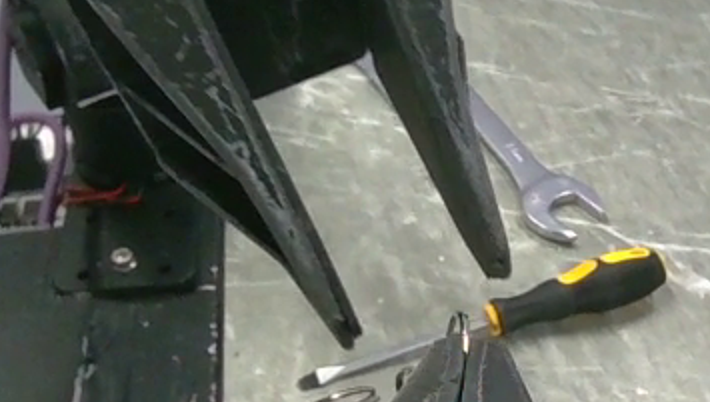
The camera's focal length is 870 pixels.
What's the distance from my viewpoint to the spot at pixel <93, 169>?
That's 0.503 m.
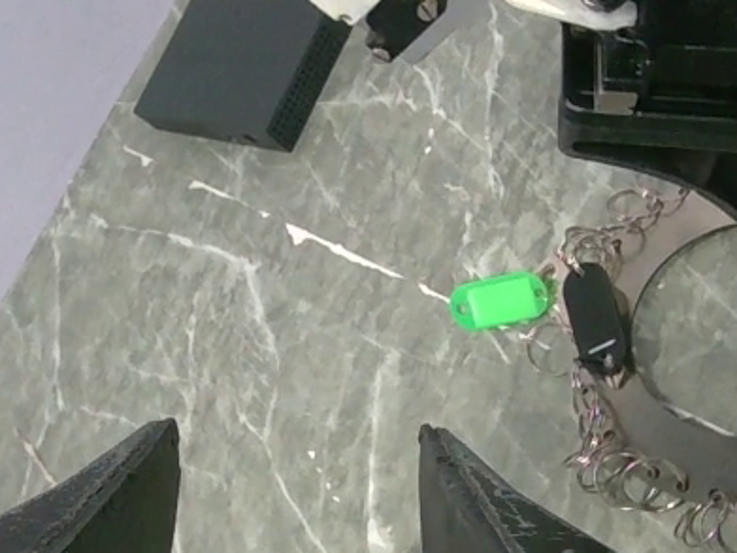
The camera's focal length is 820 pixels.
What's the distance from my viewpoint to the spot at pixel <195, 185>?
That's 0.565 m.
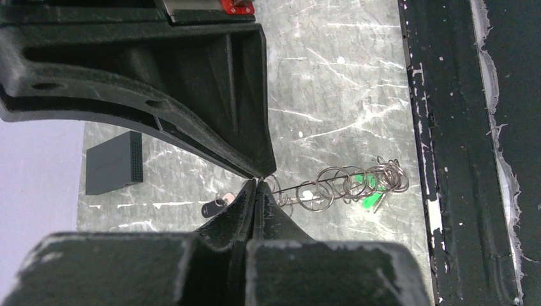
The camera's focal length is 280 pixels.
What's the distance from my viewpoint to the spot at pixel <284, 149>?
That's 0.374 m.
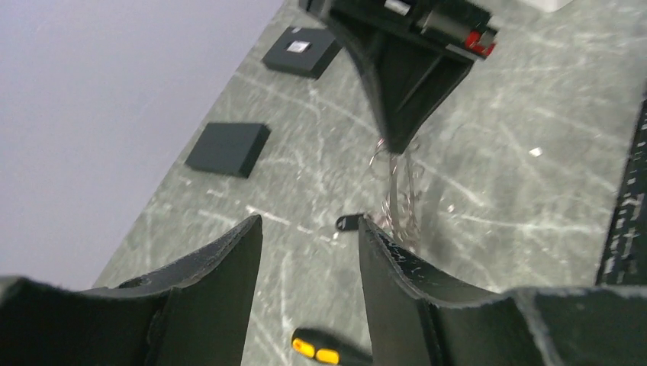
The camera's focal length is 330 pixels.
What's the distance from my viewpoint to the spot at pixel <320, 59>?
That's 0.583 m.
